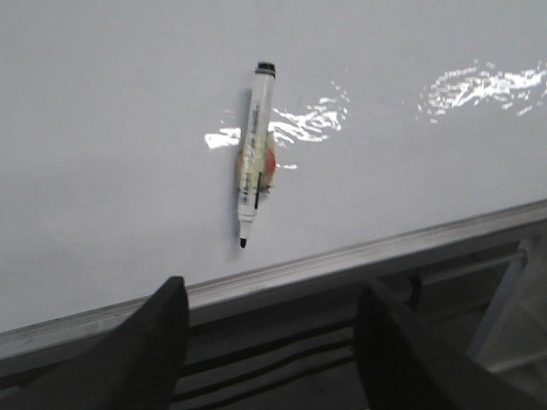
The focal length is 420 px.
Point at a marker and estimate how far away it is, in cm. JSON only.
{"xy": [253, 154], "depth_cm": 30.0}
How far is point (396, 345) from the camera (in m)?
0.085
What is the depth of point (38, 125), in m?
0.291
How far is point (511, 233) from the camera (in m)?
0.389
